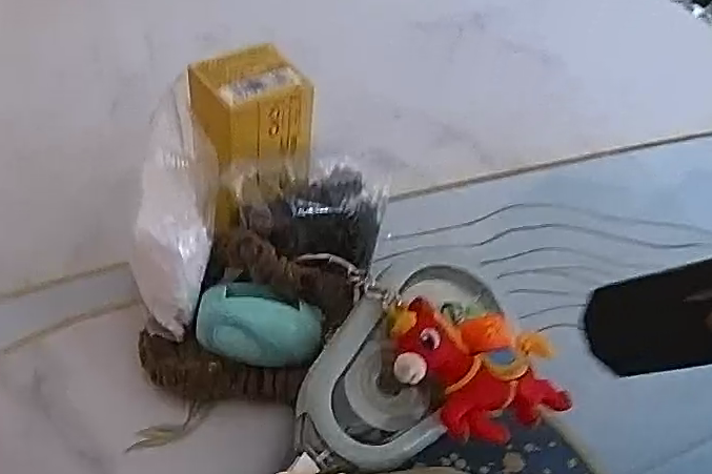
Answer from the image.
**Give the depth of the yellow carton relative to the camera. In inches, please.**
The camera's distance to the yellow carton comes out to 9.3 inches.

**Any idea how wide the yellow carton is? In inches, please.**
Width-wise, the yellow carton comes in at 1.5 inches.

